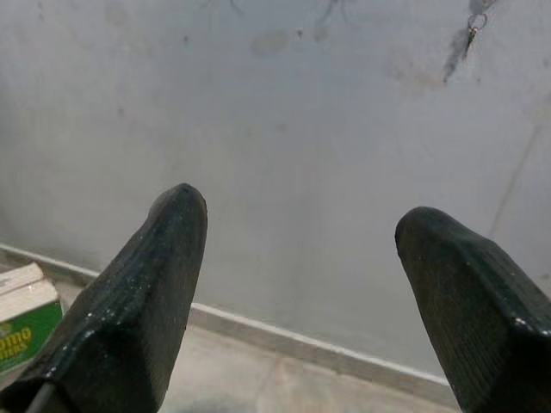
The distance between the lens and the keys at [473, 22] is 0.596 m.
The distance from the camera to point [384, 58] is 0.652 m.
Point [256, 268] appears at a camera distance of 0.934 m.
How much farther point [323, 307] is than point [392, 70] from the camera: 0.271 m.
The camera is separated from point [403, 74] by 0.655 m.
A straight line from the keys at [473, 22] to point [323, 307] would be 0.716 m long.
